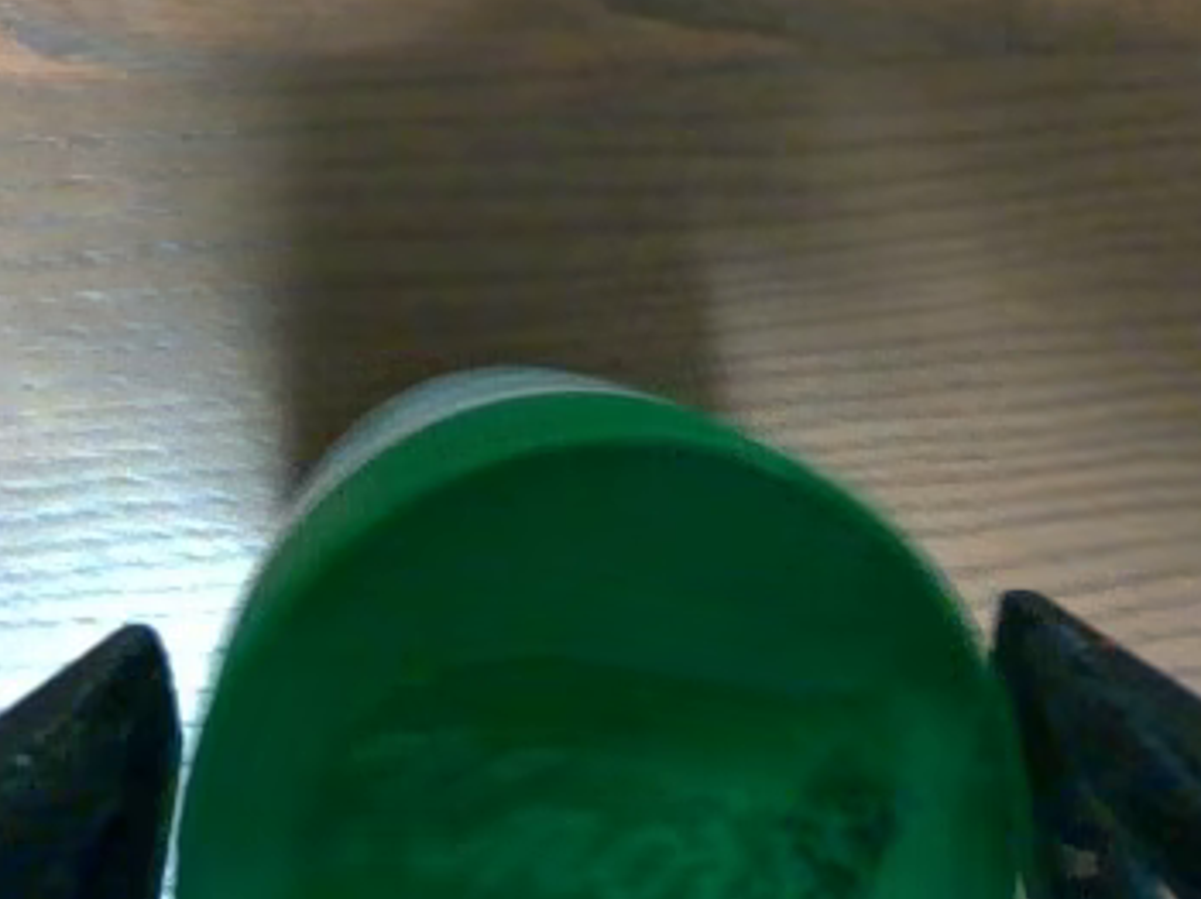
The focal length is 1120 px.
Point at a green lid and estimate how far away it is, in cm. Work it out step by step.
Pixel: (609, 705)
Edges: (228, 648), (976, 648)
Size in the image = 976 - 228 = 748 px
Real size ~ 5.7 cm
Distance from the camera = focal length * real size / size in the image = 1120 * 5.7 / 748 = 8.5 cm
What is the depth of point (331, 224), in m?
0.163
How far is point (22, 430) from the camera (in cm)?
15.6
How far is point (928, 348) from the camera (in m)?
0.176
